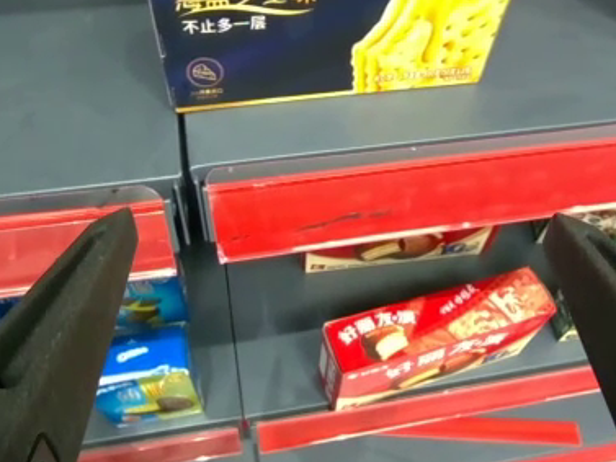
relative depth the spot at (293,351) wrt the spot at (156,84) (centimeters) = 32.3
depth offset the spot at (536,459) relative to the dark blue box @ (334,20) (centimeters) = 61.9
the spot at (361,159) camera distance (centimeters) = 22.8
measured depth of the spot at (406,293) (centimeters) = 61.4
